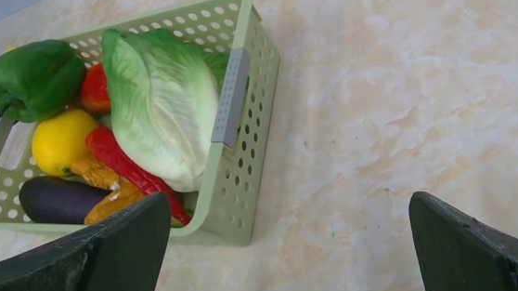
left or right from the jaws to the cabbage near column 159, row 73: left
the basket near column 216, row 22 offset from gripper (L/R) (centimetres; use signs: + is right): -7
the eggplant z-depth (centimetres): 38
